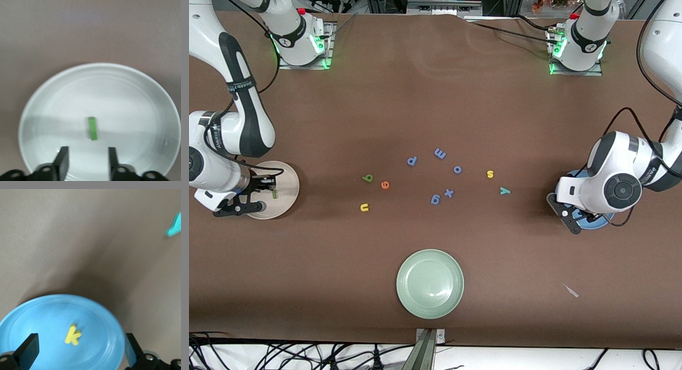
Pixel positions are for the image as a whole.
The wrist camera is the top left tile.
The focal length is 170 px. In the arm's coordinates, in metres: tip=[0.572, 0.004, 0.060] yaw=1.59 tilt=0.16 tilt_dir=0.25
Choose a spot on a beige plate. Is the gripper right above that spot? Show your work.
Beige plate: at (133, 100)
Going straight down, the gripper lands at: (89, 129)
Offset right in the picture ≈ 0.057 m
Offset up in the picture ≈ 0.039 m
Picture right, in the arm's axes = (cos(yaw), sin(yaw)) = (cos(1.59), sin(1.59)) = (-0.019, 1.000)
Picture up, in the arm's axes = (-sin(yaw), cos(yaw)) = (-1.000, -0.019)
Move = offset right * picture right + offset up * picture up = 0.057 * (-0.019, 1.000) + 0.039 * (-1.000, -0.019) = (-0.040, 0.056) m
New position = tip + move = (0.572, 0.004) + (-0.040, 0.056) = (0.532, 0.060) m
Distance to move = sqrt((-0.040)^2 + 0.056^2) = 0.069 m
Lined up (within 0.02 m)? 0.069 >= 0.02, so no
